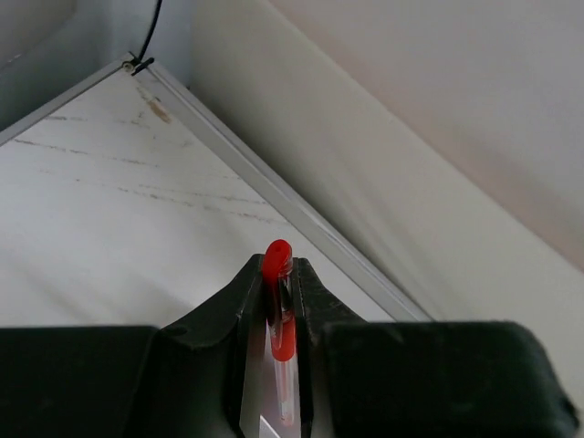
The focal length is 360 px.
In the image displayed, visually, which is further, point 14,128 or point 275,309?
point 14,128

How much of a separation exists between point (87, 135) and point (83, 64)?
206 millimetres

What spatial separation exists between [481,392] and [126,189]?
14.49 inches

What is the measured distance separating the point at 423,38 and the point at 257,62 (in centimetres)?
17.9

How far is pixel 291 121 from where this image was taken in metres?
0.40

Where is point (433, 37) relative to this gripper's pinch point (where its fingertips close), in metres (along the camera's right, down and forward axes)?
(0.106, -0.150, 0.105)

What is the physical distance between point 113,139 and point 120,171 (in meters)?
0.03

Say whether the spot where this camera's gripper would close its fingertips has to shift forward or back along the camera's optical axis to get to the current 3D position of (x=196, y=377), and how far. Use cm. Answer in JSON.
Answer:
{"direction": "back", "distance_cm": 10.0}

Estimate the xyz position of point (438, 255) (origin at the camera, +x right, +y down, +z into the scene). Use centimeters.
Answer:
(15.9, 3.4, 39.3)

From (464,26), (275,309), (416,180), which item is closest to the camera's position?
(275,309)

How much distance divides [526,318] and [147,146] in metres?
0.44

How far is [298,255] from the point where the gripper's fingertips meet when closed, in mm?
275

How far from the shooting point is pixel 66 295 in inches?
11.86

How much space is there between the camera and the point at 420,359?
1.26 inches

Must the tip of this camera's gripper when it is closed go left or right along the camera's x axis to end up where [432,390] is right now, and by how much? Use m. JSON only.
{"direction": "right", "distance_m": 0.018}

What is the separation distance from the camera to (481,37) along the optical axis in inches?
9.31

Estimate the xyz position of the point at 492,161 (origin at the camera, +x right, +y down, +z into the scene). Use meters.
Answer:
(0.161, -0.052, 0.289)

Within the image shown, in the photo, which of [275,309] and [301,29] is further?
[301,29]

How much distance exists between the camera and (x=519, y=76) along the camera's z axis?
0.781 ft

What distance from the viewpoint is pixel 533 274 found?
329mm

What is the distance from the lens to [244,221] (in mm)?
400

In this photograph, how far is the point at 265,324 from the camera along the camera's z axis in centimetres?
12.6

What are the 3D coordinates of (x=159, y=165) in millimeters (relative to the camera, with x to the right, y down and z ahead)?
(-140, -61, 370)

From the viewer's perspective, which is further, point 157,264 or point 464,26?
point 157,264

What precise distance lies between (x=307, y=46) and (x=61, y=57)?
320 millimetres

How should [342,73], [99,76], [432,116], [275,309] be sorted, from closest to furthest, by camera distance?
[275,309], [432,116], [342,73], [99,76]

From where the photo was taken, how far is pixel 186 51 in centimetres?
44.1
